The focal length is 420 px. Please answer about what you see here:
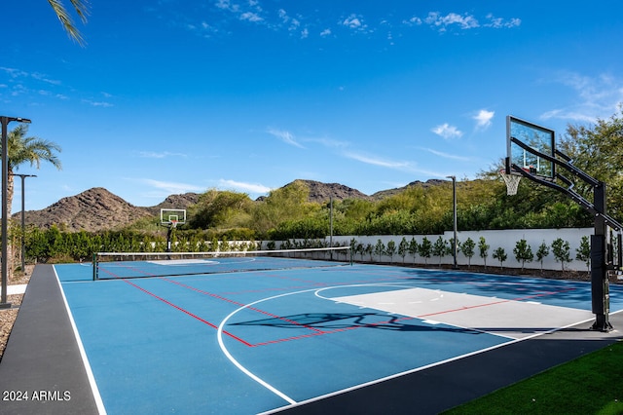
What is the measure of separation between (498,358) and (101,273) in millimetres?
21251

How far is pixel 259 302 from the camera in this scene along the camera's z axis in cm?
1227

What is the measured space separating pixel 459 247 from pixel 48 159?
23446 millimetres

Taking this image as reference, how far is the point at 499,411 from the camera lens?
4.63m

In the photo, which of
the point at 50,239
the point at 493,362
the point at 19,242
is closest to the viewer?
the point at 493,362

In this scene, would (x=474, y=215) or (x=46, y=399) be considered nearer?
(x=46, y=399)

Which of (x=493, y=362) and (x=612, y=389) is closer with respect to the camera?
(x=612, y=389)

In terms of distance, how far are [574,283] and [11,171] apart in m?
25.9

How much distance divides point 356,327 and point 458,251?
18.1 meters

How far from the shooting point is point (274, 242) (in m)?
41.8

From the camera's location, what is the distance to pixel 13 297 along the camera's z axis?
44.0ft

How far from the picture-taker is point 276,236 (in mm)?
42750

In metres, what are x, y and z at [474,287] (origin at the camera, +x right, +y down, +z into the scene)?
(6.09, 3.00, 15.63)

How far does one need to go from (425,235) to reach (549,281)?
9.96 m

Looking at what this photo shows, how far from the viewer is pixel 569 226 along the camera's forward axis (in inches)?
813

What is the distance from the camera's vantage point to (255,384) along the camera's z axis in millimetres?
5590

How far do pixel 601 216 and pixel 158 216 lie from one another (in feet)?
249

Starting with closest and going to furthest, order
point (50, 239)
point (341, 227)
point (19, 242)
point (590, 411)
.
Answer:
point (590, 411)
point (19, 242)
point (50, 239)
point (341, 227)

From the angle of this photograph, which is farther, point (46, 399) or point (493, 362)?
point (493, 362)

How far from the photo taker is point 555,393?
5148 mm

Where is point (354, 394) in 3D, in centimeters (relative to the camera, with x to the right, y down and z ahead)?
(54, 233, 523)

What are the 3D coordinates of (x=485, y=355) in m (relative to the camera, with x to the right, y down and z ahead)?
(2.84, 2.41, 6.83)

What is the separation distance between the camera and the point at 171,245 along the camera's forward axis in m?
35.3
